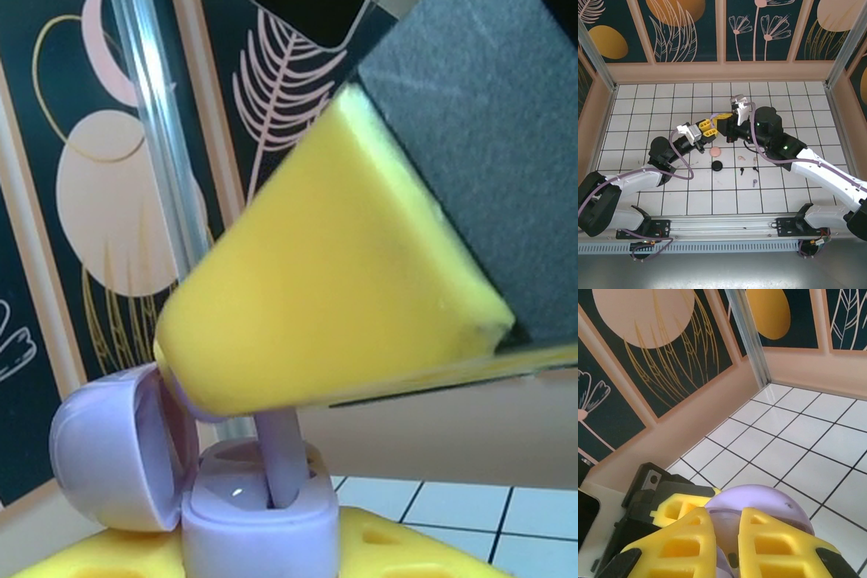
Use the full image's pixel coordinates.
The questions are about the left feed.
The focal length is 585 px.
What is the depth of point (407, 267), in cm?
6.1
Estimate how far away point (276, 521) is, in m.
0.066
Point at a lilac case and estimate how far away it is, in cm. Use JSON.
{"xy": [258, 574], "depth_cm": 6.6}
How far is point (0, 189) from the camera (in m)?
0.632
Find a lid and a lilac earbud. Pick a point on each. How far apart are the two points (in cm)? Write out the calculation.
Lid: pixel (114, 469), depth ≈ 7.1 cm
Lilac earbud: pixel (281, 458), depth ≈ 7.4 cm
Difference in the image plane ≈ 2.0 cm
Depth difference = 7.4 − 7.1 = 0.3 cm
Straight-line distance = √(difference in the image plane² + depth difference²) = √(2.0² + 0.3²) = 2.0 cm
